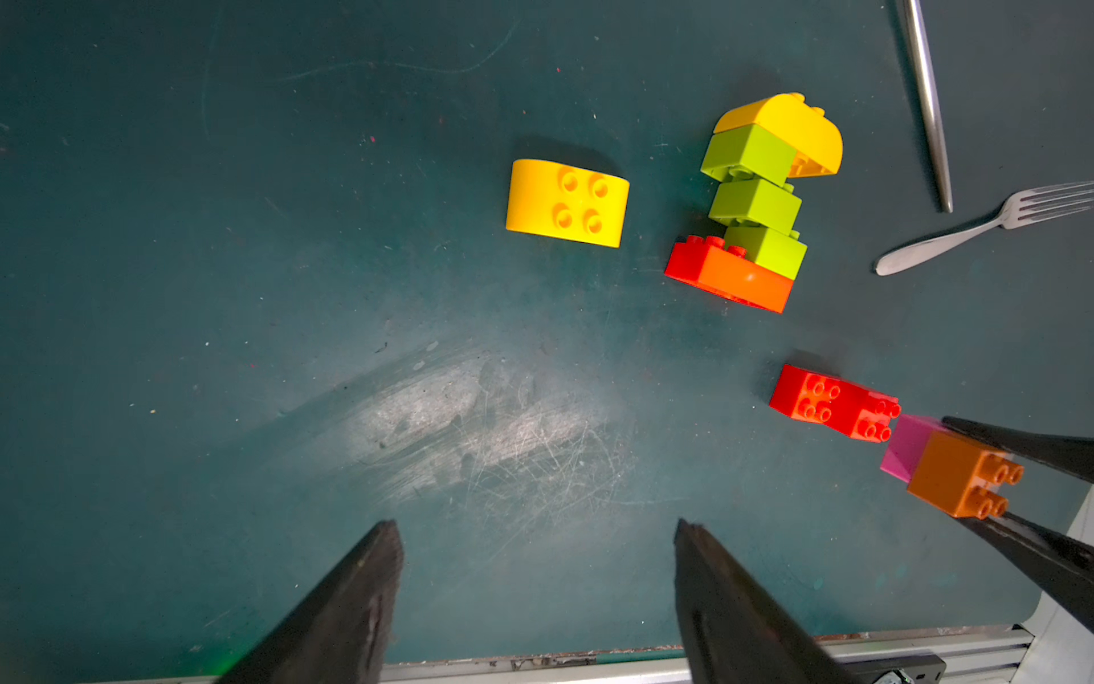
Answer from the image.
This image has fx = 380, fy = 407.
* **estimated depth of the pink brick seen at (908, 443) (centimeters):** 21.0
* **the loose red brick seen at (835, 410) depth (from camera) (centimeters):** 26.8
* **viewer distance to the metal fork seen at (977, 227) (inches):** 11.6
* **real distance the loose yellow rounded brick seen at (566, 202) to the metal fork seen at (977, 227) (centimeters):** 34.4
